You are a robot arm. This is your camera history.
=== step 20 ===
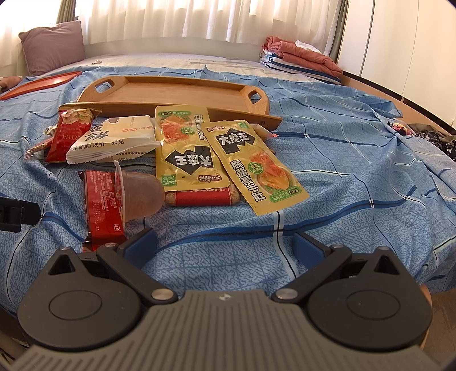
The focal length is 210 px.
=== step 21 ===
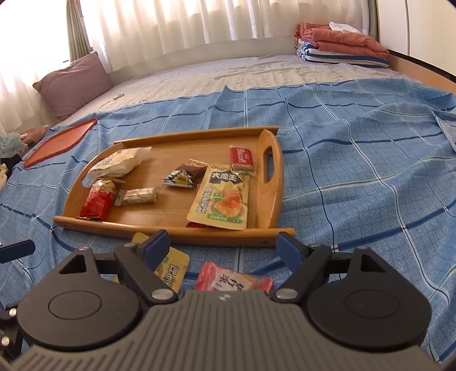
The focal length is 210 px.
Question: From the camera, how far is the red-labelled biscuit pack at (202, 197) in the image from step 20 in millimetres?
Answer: about 173mm

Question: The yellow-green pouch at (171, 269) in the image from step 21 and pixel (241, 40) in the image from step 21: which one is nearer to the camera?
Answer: the yellow-green pouch at (171, 269) in the image from step 21

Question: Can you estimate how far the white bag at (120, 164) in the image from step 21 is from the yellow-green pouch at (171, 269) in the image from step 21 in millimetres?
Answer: about 210mm

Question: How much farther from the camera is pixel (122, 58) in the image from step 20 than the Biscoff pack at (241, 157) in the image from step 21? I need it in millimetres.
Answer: 770mm

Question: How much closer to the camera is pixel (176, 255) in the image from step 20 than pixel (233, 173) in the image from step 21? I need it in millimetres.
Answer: 188mm

